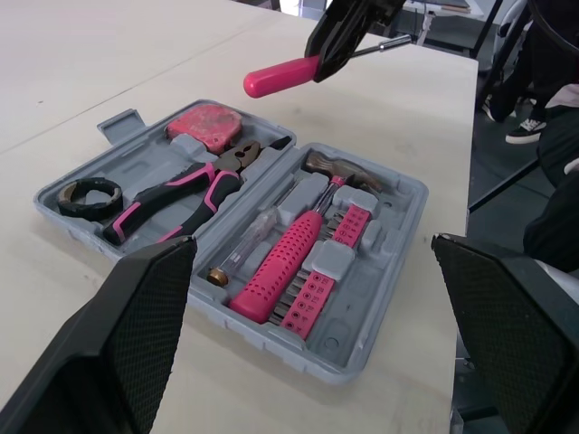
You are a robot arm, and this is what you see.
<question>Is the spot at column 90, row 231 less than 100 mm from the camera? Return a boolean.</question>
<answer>False</answer>
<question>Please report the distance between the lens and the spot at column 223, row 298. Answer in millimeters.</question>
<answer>I'd estimate 200 mm.</answer>
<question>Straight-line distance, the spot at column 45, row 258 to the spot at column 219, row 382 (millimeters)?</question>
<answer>Best guess: 144 mm.</answer>
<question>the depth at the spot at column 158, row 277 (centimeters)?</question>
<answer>I'd say 7.4 cm.</answer>
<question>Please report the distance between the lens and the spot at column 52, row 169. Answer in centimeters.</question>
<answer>Roughly 29.6 cm.</answer>
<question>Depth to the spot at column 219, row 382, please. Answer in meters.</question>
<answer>It's about 0.186 m away.</answer>
